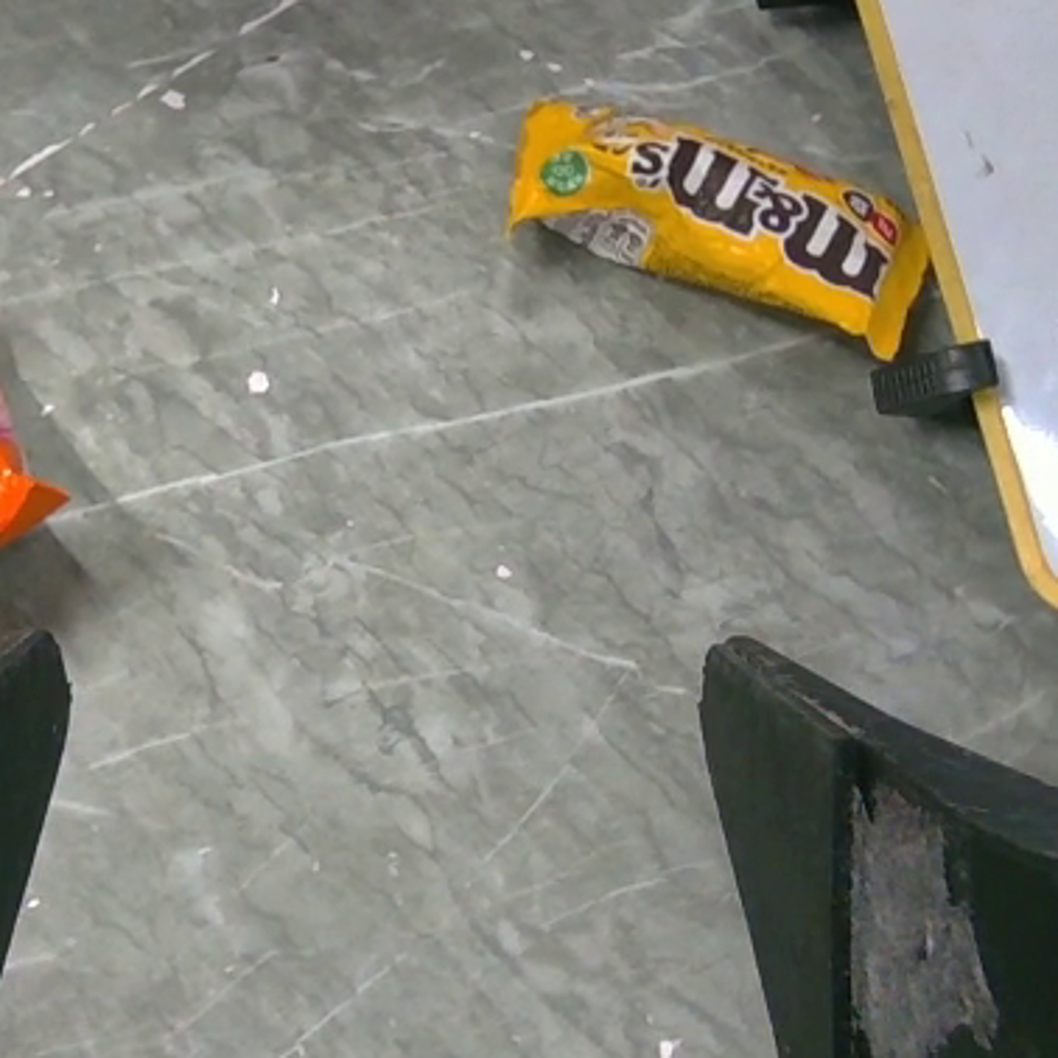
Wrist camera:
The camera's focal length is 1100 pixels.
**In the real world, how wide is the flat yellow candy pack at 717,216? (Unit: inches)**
1.7

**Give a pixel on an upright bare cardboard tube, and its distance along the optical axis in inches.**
not in frame

